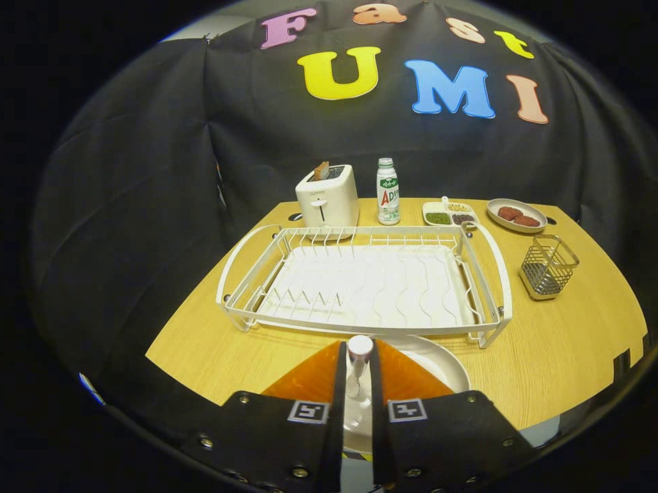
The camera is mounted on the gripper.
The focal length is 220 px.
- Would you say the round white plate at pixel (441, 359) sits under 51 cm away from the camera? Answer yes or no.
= Yes
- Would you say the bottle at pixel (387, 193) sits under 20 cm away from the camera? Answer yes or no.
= No
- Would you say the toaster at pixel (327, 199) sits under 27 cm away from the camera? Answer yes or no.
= No
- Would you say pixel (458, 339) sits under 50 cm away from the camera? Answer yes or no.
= Yes
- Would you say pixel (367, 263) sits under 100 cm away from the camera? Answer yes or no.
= Yes
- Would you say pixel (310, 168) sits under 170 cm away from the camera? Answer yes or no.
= Yes
